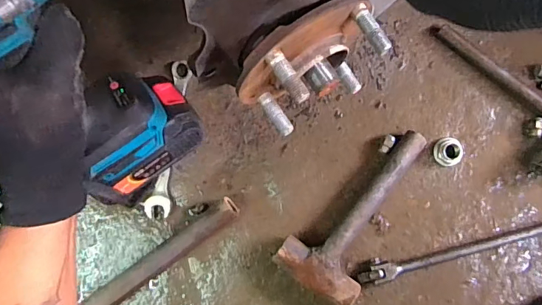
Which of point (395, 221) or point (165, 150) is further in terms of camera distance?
point (395, 221)

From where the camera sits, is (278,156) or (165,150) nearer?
(165,150)

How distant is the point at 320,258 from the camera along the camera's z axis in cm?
57.7

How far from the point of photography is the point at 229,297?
63.4cm

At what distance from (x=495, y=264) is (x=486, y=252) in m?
0.02

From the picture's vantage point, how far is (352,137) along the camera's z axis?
0.62 m

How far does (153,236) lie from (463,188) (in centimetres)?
45.5

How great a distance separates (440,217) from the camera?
0.59 meters

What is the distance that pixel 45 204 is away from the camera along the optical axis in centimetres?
29.7

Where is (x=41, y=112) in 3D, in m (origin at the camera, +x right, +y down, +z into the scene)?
(-0.138, -0.024, 0.286)

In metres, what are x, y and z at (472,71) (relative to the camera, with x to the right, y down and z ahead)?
(0.293, -0.117, 0.593)

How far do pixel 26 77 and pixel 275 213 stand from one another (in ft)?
1.30

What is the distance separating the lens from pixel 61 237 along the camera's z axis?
311 millimetres

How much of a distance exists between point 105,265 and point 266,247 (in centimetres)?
23.3

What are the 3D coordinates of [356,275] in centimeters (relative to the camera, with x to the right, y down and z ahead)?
(12.4, 17.7, 60.2)

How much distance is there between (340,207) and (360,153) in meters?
0.08

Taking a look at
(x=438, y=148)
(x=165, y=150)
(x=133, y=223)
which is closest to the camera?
(x=165, y=150)

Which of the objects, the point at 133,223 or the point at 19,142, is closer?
the point at 19,142

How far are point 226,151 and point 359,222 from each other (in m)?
0.22

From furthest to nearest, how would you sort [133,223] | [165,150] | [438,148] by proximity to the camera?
[133,223] → [438,148] → [165,150]

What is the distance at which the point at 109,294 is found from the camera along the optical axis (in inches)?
24.75

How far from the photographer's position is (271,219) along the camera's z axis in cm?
62.6

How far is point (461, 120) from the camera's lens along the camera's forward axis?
59.4 cm
